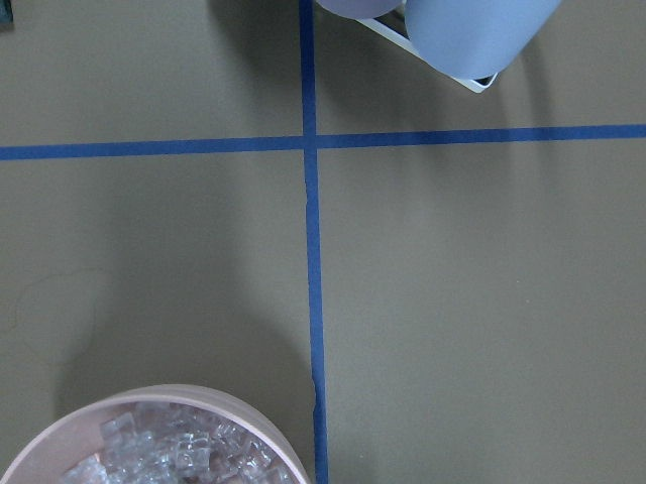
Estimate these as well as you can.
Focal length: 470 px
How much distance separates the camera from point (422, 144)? Roughly 35.4 cm.
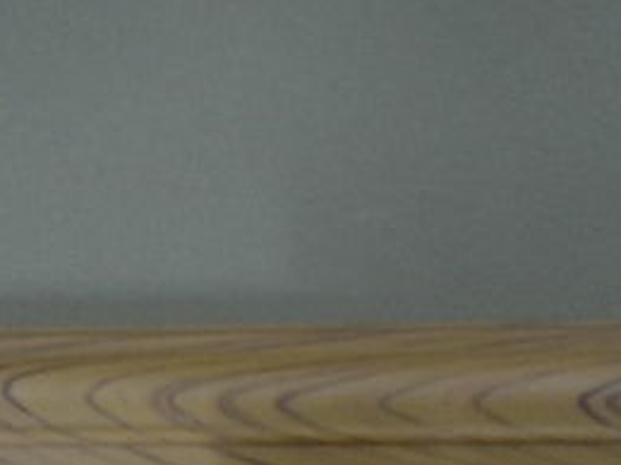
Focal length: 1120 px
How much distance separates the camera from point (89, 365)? Roughly 15.8 cm.
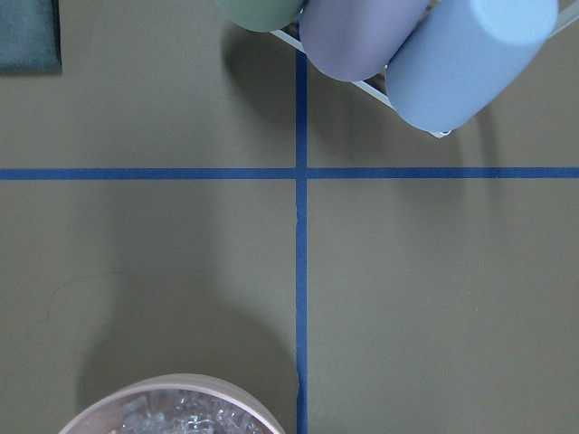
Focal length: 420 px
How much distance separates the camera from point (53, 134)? Roughly 37.8 cm.
